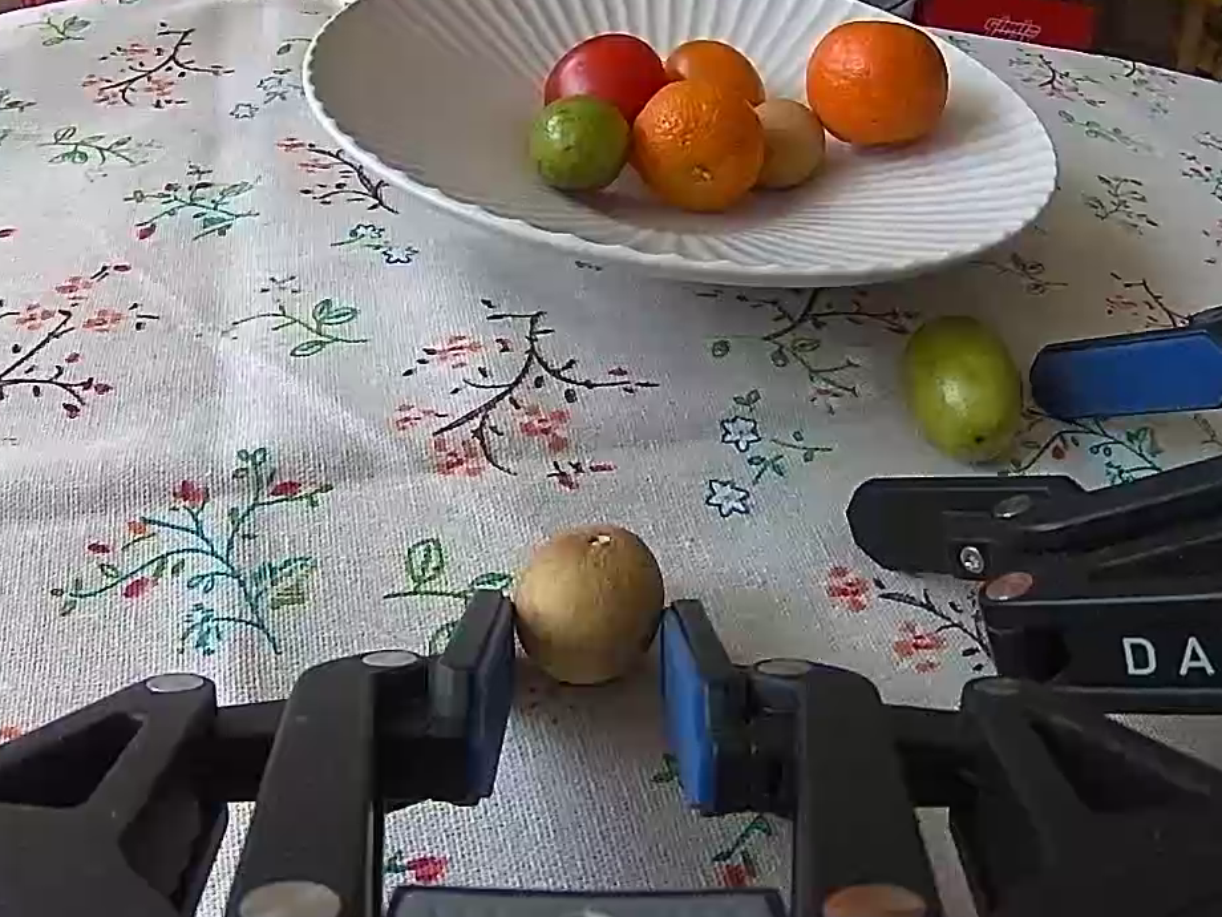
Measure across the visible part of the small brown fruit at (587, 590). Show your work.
Real span ≈ 2.5 cm
Endpoints: (572, 529), (610, 682)
Span in pixels = √((610 - 572)² + (682 - 529)²) = 158 px
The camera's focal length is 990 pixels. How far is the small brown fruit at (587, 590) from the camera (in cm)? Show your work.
Distance = focal length · real span / span in pixels = 990 · 2.5 / 158 = 15.7 cm
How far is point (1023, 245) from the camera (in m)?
0.286
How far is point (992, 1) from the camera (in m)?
1.210
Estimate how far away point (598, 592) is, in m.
0.148
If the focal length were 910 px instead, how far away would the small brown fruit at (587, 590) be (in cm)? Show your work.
Distance = focal length · real span / span in pixels = 910 · 2.5 / 158 = 14.4 cm
